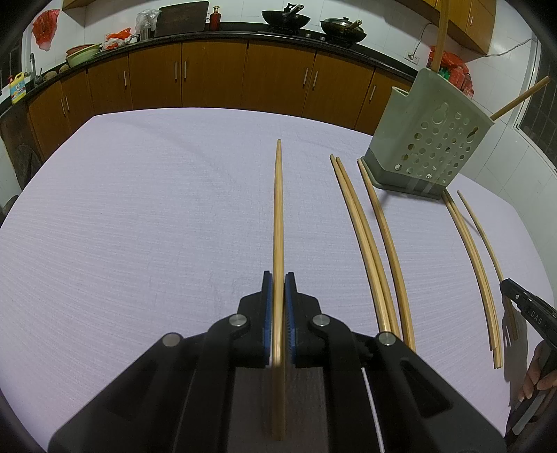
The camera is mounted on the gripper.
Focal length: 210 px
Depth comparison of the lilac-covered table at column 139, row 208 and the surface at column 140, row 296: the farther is the lilac-covered table at column 139, row 208.
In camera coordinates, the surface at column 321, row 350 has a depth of 0.06 meters.
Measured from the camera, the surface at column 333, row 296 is 0.13 meters away.
